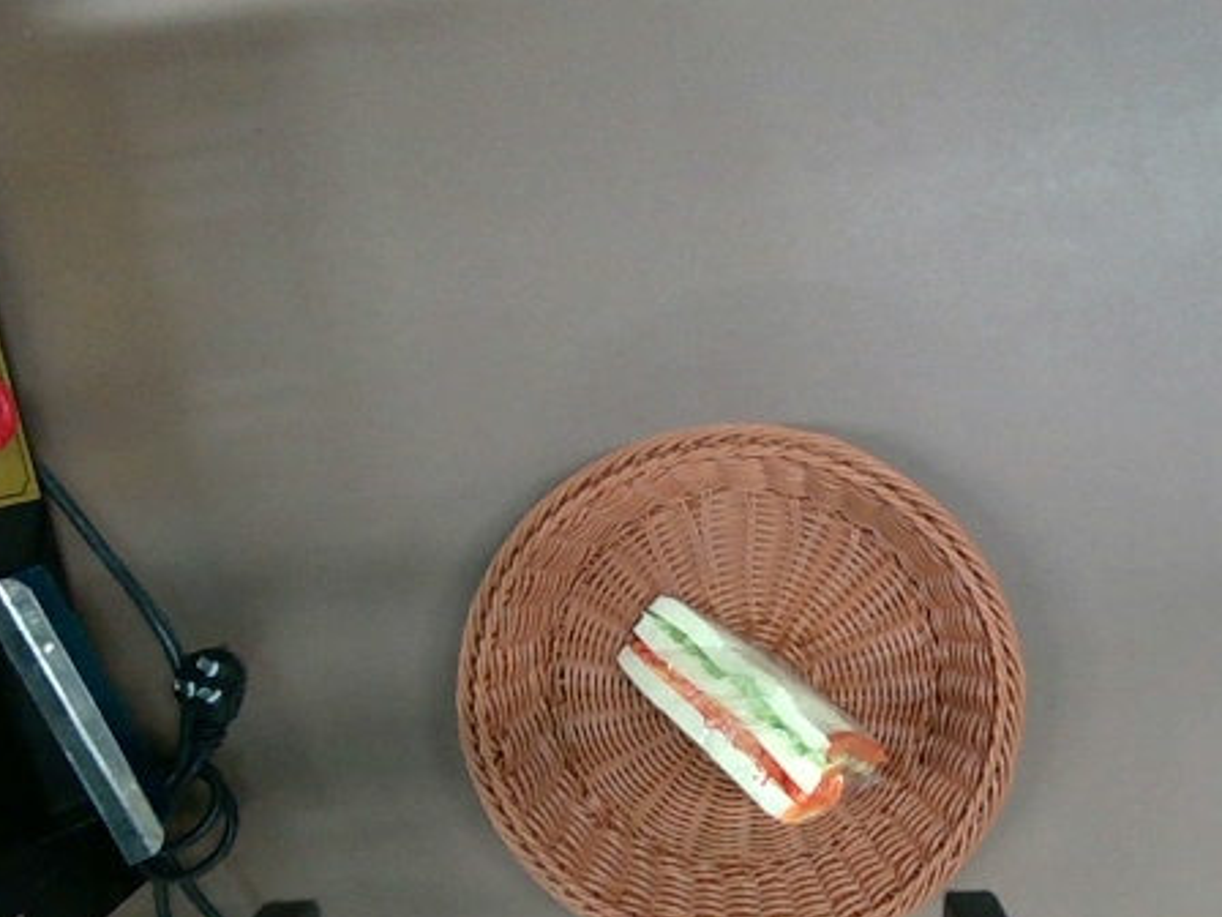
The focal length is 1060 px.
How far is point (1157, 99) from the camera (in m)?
0.539
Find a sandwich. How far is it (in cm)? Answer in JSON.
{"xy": [743, 710], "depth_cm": 50.5}
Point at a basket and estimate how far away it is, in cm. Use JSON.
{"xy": [549, 792], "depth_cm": 58.2}
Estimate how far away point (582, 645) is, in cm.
58.4
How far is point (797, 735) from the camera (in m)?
0.485
